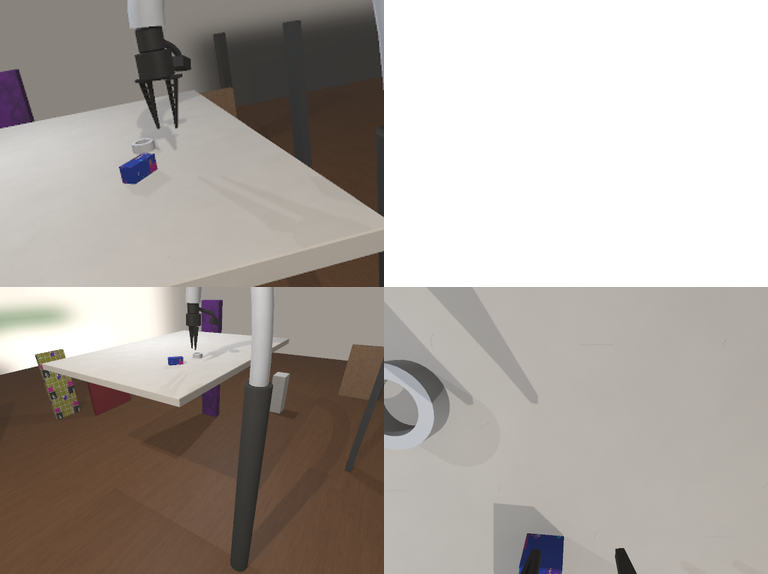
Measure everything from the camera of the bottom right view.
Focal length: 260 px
> Give me the fingertip distance to the roll of tape. Give it in centimeters.
I'd put it at 11.1 cm.
